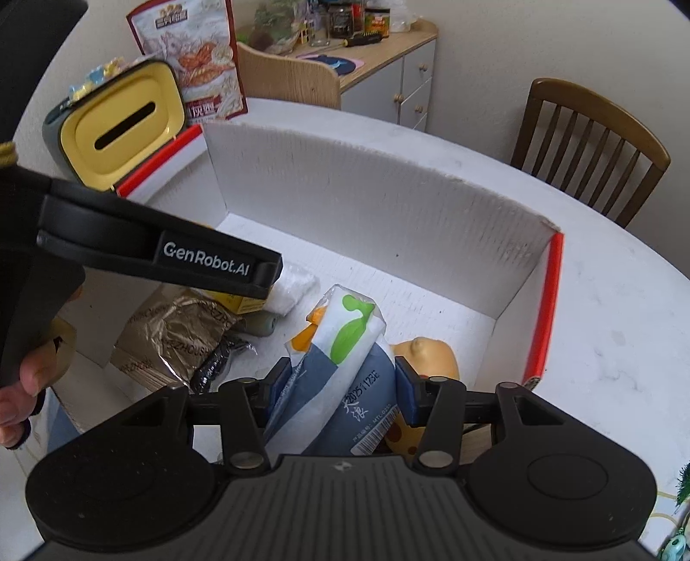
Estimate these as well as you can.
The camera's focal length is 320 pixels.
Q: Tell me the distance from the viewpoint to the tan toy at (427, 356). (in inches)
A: 6.9 inches
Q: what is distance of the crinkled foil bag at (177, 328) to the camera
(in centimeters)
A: 17.8 centimeters
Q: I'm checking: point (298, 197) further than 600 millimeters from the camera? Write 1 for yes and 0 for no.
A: 0
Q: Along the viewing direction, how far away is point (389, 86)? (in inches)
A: 22.8 inches
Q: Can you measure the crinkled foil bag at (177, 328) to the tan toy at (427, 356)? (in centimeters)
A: 14.9 centimeters
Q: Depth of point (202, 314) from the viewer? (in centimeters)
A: 18.9 centimeters
